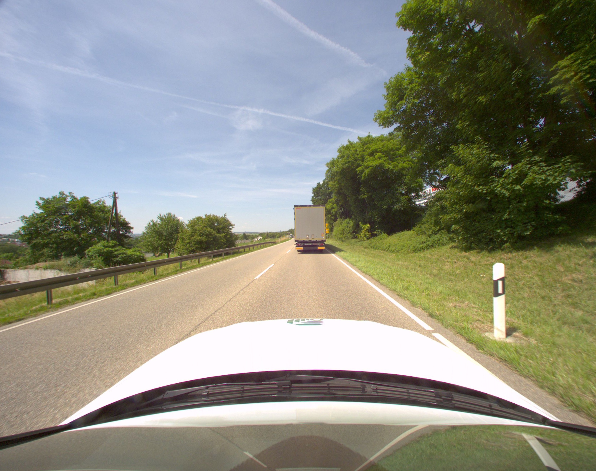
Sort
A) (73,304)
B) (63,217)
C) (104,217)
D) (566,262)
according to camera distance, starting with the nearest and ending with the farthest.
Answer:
(73,304), (566,262), (63,217), (104,217)

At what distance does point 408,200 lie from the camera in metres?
26.0

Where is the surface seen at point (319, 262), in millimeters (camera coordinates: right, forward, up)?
(987, 12447, -1556)

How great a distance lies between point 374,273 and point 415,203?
21.3 m

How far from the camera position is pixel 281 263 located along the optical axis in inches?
481

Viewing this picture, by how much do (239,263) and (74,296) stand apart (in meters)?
7.26

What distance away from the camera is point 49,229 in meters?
22.9

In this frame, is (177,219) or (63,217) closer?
(63,217)

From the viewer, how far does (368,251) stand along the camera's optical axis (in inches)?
789

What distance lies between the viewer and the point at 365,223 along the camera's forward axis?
1144 inches

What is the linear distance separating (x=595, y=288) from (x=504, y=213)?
521cm

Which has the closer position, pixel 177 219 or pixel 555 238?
pixel 555 238

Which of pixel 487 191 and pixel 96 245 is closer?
pixel 487 191

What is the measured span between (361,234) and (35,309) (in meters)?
25.9

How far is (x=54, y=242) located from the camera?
2260cm

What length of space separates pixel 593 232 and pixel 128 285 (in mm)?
17773

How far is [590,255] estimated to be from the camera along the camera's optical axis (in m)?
7.38

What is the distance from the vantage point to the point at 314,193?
248 ft

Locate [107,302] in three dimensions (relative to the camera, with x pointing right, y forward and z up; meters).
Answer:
(-5.11, 5.86, -1.76)

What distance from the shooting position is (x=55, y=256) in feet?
75.4

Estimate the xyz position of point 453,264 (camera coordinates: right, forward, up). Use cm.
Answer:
(702, 1036, -137)

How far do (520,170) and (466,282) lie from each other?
5.49m

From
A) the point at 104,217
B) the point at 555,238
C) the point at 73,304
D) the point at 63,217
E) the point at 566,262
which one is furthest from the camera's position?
the point at 104,217
